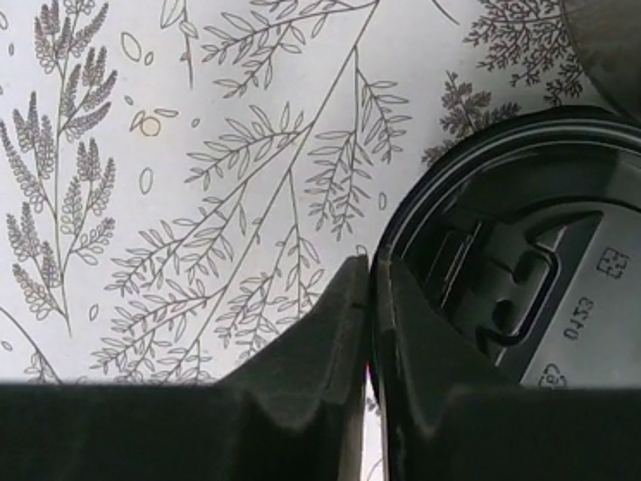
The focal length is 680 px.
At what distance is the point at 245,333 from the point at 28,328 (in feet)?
0.237

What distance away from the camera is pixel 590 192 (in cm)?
15.0

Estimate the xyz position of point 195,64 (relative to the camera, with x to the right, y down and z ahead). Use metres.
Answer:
(-0.036, -0.051, 0.196)

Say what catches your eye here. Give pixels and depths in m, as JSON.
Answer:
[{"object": "round black lid", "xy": [586, 269], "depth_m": 0.151}]

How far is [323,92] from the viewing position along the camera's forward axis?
0.627 ft

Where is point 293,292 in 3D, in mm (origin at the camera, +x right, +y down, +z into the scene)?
(-8, 15, 209)

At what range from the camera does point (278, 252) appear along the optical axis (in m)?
0.206

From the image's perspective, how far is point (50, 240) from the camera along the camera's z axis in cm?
21.9

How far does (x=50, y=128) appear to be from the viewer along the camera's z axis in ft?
0.687

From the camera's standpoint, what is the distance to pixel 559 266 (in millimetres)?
153

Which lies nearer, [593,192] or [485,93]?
[593,192]

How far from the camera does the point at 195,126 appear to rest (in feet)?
0.659

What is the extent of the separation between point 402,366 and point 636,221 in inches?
3.45

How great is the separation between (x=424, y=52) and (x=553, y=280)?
0.072 meters

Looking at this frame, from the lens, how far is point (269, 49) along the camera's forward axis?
191 millimetres

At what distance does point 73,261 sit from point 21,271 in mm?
18

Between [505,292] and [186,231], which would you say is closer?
[505,292]

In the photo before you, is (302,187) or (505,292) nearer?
(505,292)
